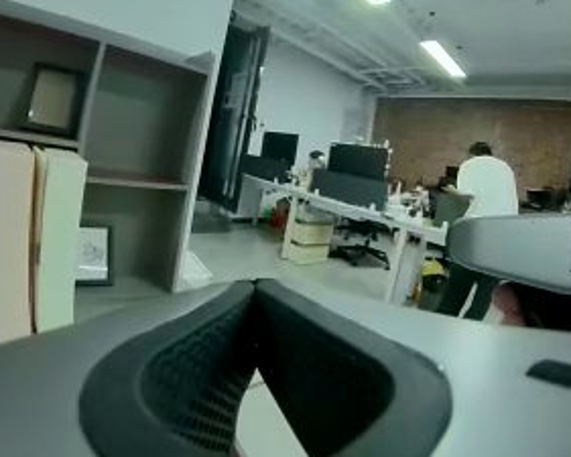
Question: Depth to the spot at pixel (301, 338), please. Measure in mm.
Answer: About 96 mm

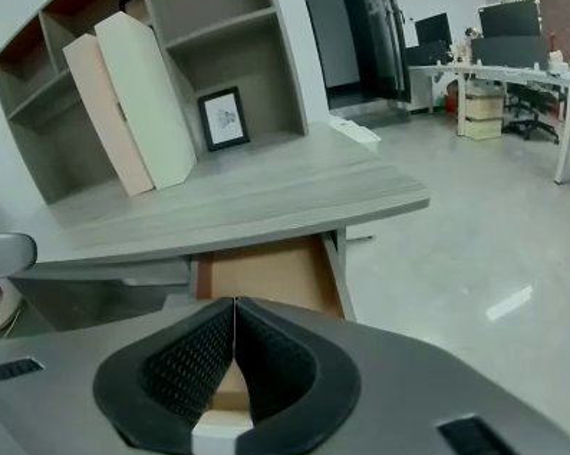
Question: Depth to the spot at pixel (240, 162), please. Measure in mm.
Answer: About 388 mm

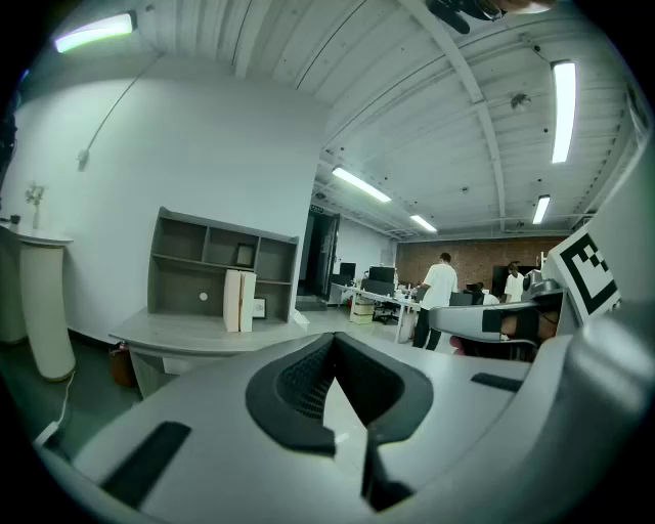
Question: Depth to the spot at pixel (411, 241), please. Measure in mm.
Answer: About 4906 mm

